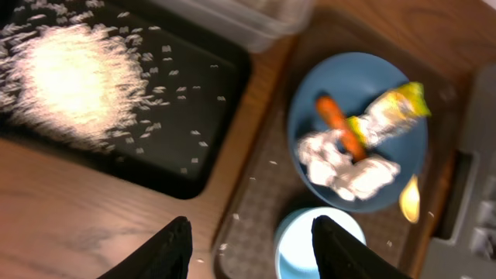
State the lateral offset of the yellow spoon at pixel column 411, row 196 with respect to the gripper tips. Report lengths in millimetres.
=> Right by 249 mm
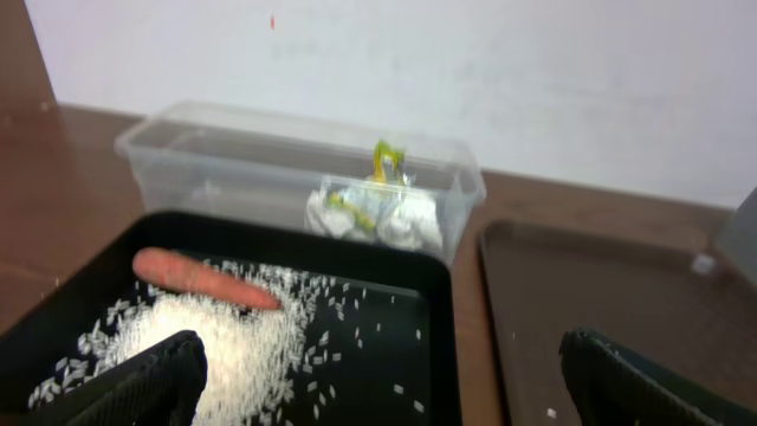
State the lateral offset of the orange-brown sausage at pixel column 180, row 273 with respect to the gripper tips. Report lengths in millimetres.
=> Left by 160 mm
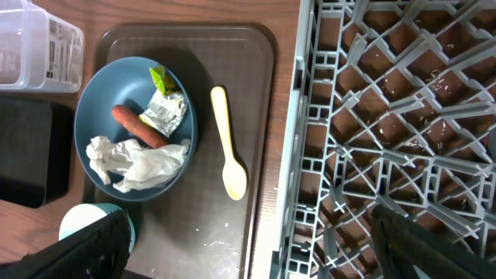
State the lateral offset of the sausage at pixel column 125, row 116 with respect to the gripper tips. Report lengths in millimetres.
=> Left by 183 mm
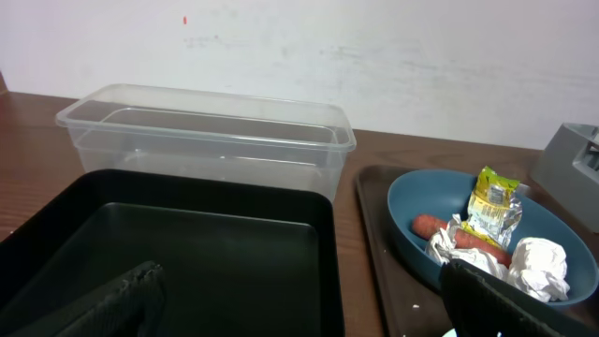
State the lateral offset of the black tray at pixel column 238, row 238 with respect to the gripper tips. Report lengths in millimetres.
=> Left by 67 mm
